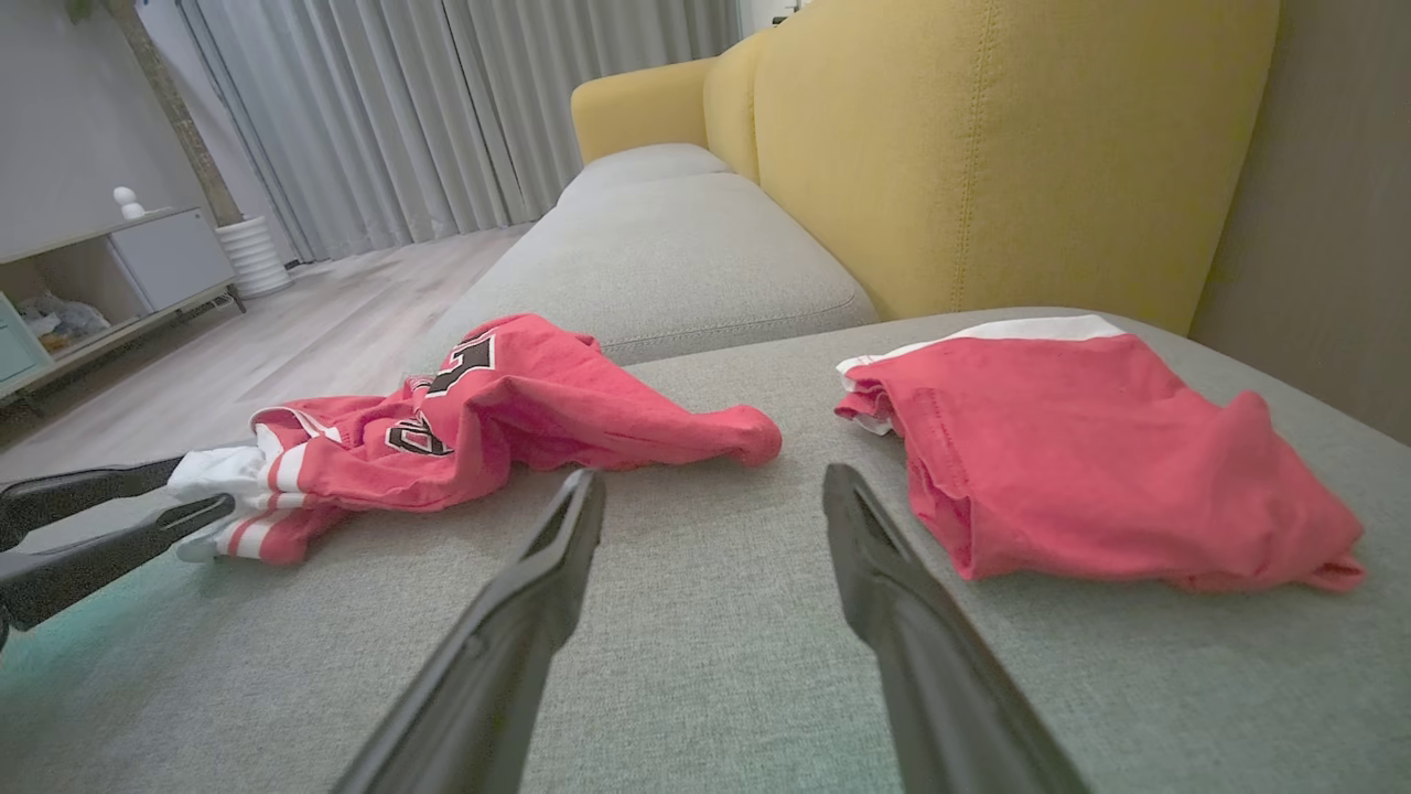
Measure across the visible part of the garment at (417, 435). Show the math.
Real size ≈ 22.7 cm
Opposite edges: (170, 487), (649, 387)
Size in the image = √((649 - 170)² + (487 - 387)²) = 489 px
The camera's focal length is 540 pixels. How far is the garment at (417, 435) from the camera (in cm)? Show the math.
Depth = focal length × real size / size in the image = 540 × 22.7 / 489 = 25.1 cm
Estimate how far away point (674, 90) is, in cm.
238.2
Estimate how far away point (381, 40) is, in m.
2.856
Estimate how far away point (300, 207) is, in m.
3.214
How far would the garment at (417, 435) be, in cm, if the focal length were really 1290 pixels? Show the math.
Depth = focal length × real size / size in the image = 1290 × 22.7 / 489 = 59.9 cm
